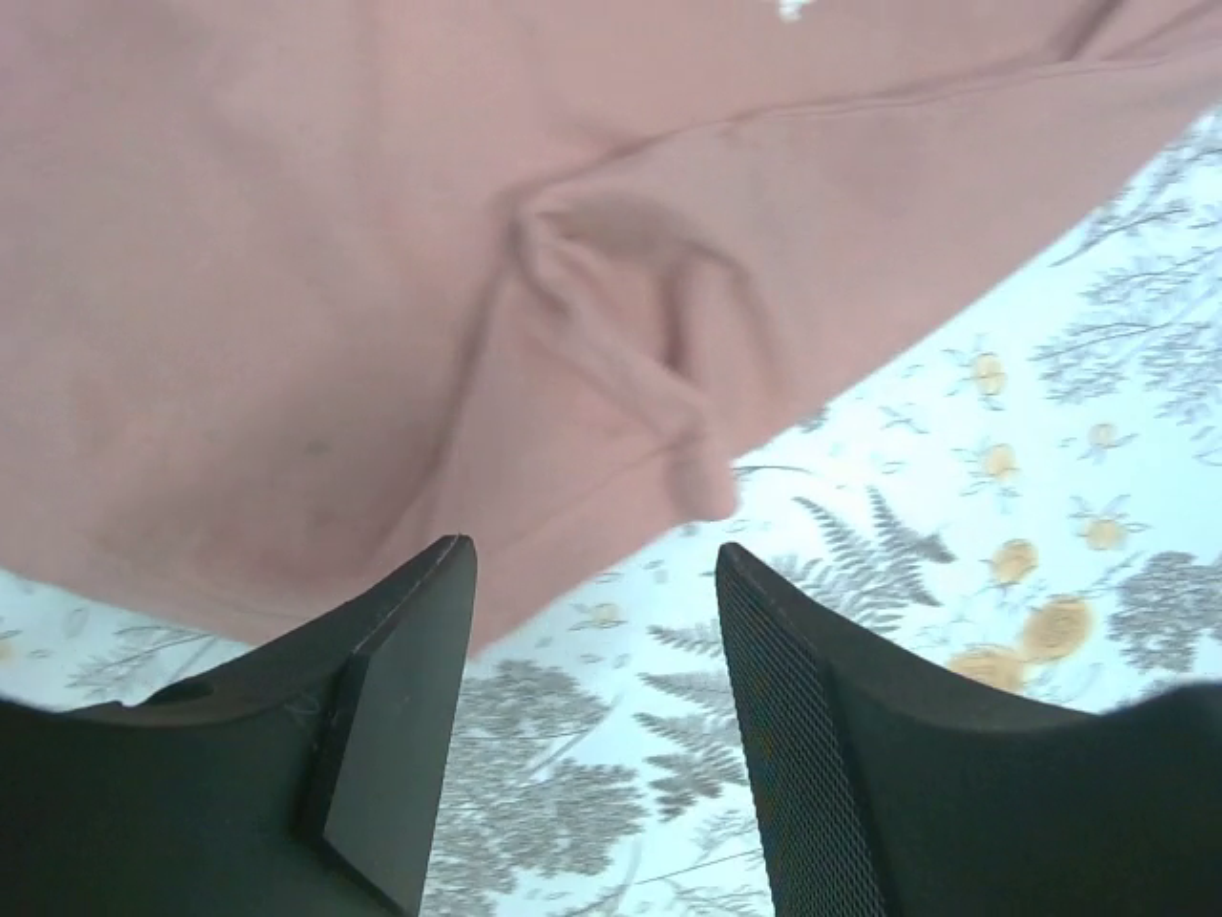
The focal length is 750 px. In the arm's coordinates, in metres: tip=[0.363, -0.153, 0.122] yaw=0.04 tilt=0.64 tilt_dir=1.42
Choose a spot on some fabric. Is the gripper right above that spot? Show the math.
Fabric: at (371, 277)
Going straight down, the gripper lands at: (547, 437)
Error right in the image: about -0.055 m
Error up in the image: about 0.053 m
Image right, in the arm's axes = (cos(yaw), sin(yaw)) = (cos(0.04), sin(0.04)) = (0.999, 0.040)
Image up, in the arm's axes = (-sin(yaw), cos(yaw)) = (-0.040, 0.999)
Move = error right * image right + error up * image up = -0.055 * (0.999, 0.040) + 0.053 * (-0.040, 0.999) = (-0.057, 0.051) m
New position = tip + move = (0.363, -0.153) + (-0.057, 0.051) = (0.306, -0.102) m
Distance to move = sqrt((-0.057)^2 + 0.051^2) = 0.076 m
Lined up (within 0.02 m)? 0.076 >= 0.02, so no
